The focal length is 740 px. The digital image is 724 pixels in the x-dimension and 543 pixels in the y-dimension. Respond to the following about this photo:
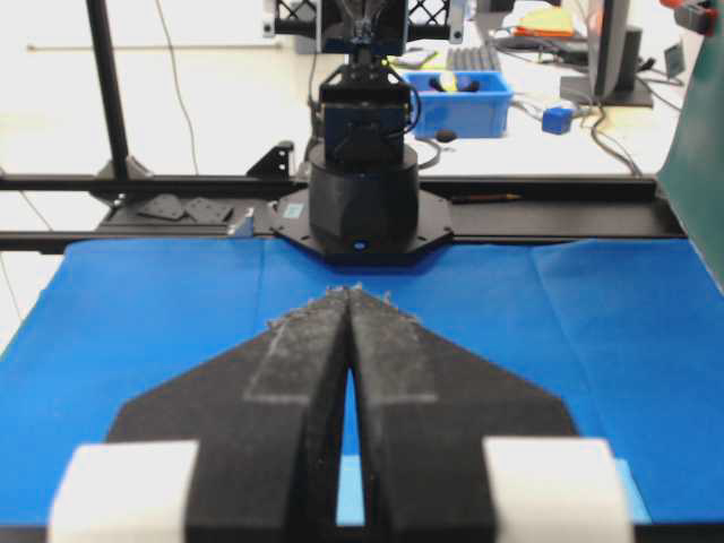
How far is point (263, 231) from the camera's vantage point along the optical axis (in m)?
0.86

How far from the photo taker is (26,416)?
57.5 cm

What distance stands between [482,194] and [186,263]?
1.293 ft

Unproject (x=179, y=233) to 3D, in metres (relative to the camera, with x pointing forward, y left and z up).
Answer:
(0.859, 0.208, 0.057)

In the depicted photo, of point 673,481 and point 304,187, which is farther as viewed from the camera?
point 304,187

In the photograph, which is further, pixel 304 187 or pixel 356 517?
pixel 304 187

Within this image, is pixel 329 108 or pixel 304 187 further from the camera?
pixel 304 187

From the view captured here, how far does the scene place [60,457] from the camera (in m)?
0.54

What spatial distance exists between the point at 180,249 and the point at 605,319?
18.18 inches

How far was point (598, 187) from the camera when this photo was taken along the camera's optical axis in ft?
3.13

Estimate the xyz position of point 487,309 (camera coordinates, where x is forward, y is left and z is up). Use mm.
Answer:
(736, -130, -27)

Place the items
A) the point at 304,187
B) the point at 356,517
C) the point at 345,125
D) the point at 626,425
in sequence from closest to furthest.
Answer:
1. the point at 356,517
2. the point at 626,425
3. the point at 345,125
4. the point at 304,187

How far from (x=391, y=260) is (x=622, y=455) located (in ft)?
1.05

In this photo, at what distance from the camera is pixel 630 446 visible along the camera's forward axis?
0.56 metres

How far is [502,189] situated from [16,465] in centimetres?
66.0

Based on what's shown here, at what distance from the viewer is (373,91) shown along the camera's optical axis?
0.69 m

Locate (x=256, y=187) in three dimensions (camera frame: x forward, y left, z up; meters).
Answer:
(0.943, 0.130, 0.122)

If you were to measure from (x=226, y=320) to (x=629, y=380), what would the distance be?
37.0cm

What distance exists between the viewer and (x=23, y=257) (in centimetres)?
85.5

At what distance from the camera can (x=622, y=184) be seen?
0.95 meters

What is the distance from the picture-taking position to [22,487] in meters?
0.51

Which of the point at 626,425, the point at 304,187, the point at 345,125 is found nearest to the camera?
the point at 626,425

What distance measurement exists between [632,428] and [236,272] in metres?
0.42
